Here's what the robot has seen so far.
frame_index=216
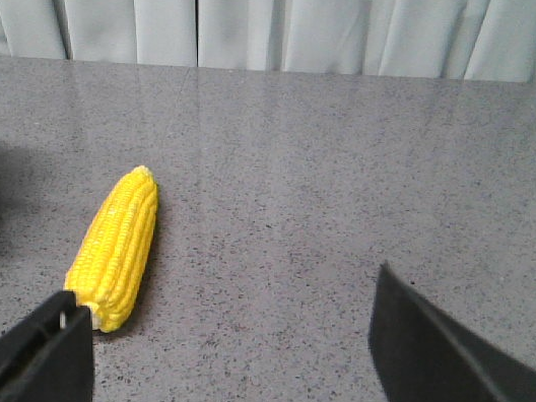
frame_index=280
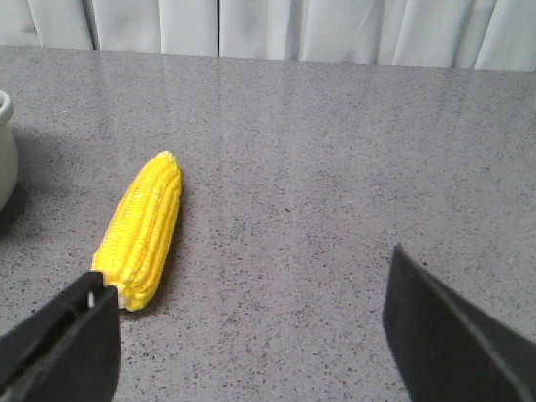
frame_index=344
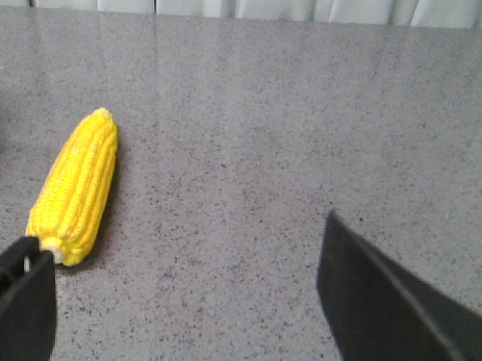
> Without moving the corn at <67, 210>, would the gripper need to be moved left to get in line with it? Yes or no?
Yes
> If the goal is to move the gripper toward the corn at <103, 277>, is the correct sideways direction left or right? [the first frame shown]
Left
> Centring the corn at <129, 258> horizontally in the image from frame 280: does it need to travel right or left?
Right
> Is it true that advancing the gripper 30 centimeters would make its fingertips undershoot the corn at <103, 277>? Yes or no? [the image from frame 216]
No
